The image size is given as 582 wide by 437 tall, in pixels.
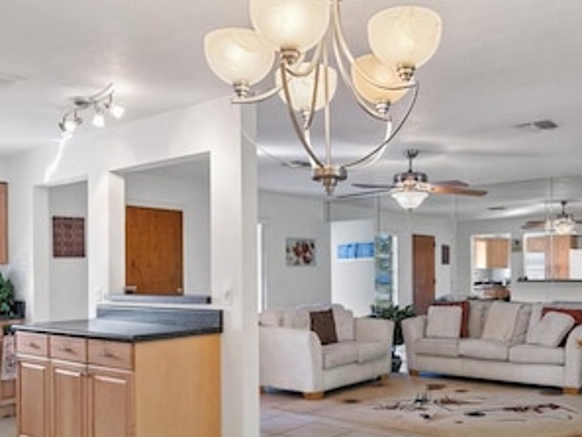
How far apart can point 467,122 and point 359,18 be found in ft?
7.07

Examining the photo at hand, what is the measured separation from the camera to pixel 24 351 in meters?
4.17

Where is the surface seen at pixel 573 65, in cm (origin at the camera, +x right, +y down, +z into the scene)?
(161, -86, 332)

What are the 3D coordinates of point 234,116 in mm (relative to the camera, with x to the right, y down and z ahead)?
(-339, -627, 3899)

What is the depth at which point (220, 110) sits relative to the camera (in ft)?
13.2

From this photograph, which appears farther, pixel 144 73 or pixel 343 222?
pixel 343 222

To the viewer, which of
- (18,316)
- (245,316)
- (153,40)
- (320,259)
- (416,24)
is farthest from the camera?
(320,259)

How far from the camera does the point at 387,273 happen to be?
29.4 feet

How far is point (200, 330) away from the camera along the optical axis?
3.75 m

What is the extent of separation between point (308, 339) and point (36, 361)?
8.23ft

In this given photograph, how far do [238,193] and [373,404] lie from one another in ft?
8.82

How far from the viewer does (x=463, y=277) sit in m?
8.17

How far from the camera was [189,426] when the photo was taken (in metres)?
3.60

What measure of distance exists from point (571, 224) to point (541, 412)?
10.3ft

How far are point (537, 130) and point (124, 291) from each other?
3.61 metres

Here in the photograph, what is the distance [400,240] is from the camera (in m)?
9.16

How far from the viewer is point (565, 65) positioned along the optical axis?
332 centimetres

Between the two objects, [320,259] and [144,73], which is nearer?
[144,73]

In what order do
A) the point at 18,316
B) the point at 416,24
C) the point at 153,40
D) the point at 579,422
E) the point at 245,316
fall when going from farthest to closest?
the point at 18,316, the point at 579,422, the point at 245,316, the point at 153,40, the point at 416,24

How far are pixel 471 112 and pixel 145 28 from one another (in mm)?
2421

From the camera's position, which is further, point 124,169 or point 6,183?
point 6,183

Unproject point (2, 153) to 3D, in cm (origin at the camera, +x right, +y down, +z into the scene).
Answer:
(-267, -57, 603)

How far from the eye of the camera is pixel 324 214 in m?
9.41
